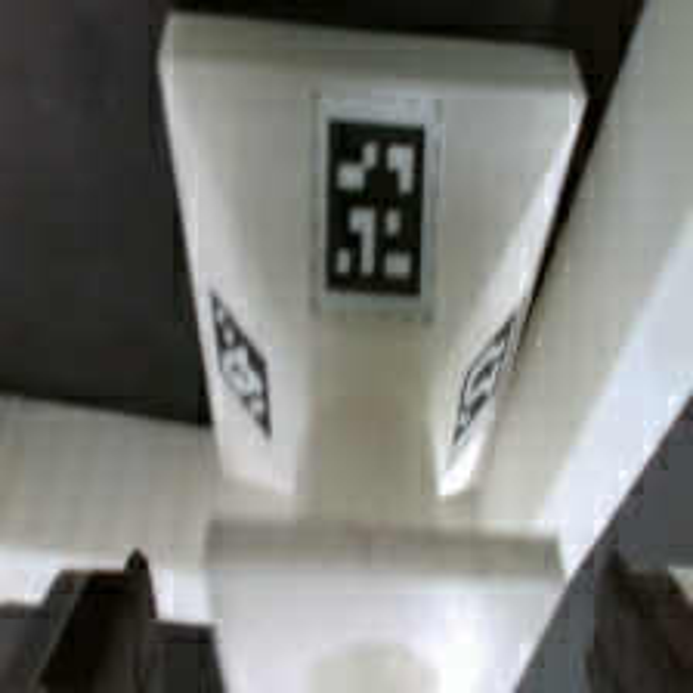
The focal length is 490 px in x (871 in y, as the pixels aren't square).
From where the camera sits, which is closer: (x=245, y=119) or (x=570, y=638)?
(x=245, y=119)

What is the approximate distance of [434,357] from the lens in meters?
0.11

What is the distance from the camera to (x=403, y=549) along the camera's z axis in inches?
3.12

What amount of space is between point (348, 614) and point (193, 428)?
0.318 feet

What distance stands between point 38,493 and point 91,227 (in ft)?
0.19

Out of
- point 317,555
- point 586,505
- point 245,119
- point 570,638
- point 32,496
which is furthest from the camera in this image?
point 570,638

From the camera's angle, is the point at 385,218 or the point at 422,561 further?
the point at 385,218

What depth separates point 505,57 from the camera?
102 mm

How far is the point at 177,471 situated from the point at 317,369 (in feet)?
0.23

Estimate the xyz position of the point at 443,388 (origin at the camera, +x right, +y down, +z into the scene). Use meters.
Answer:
(0.021, 0.006, 0.113)

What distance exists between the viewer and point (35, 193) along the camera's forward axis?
0.396 ft

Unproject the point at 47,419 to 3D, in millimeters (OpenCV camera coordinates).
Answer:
(-97, 14, 157)

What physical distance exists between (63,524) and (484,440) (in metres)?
0.13

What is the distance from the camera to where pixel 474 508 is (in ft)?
0.53

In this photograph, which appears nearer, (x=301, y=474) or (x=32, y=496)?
(x=301, y=474)

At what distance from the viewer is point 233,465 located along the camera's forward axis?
15.4cm

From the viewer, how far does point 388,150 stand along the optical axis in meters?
0.10

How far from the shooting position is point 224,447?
0.15m

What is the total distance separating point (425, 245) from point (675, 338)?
5.0 cm

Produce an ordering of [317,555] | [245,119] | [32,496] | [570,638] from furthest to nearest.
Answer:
[570,638] → [32,496] → [245,119] → [317,555]

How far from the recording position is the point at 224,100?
0.320 feet

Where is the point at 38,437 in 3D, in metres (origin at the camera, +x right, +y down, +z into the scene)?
(-0.099, 0.017, 0.156)

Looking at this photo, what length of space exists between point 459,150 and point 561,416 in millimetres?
48
